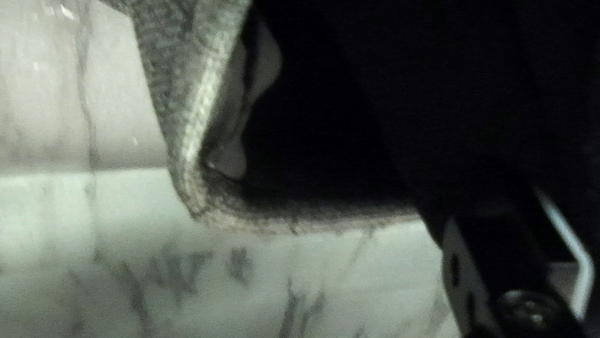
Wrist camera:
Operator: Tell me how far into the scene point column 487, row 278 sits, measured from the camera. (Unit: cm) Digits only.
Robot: 12.3
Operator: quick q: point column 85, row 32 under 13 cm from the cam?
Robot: No.
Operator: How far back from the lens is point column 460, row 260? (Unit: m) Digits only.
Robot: 0.137
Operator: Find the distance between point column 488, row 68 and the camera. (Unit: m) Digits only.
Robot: 0.144
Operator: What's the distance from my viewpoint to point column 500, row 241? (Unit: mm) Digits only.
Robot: 131
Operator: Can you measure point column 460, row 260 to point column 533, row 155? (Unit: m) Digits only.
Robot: 0.023
